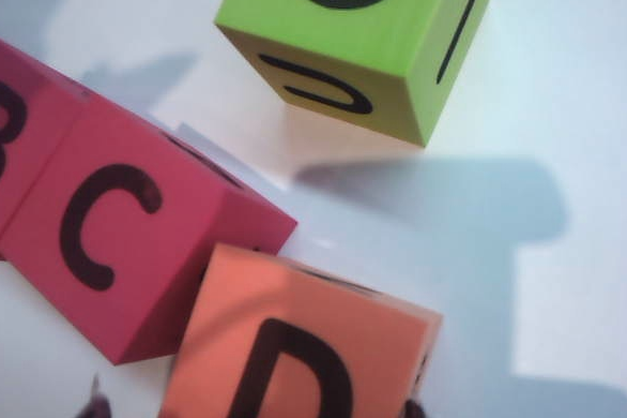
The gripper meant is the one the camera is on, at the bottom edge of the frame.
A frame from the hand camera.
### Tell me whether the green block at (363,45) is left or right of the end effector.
right

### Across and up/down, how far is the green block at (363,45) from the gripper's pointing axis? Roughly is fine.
right: 2 cm, up: 6 cm

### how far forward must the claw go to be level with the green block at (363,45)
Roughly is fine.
about 5 cm

